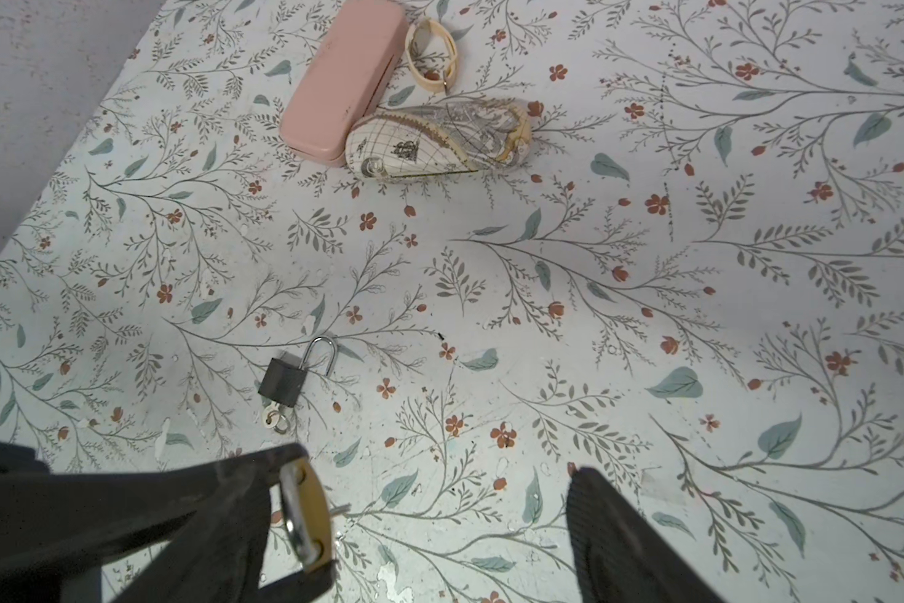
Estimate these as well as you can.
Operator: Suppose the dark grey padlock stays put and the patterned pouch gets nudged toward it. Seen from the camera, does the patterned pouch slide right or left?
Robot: left
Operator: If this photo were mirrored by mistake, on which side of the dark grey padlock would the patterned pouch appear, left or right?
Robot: left
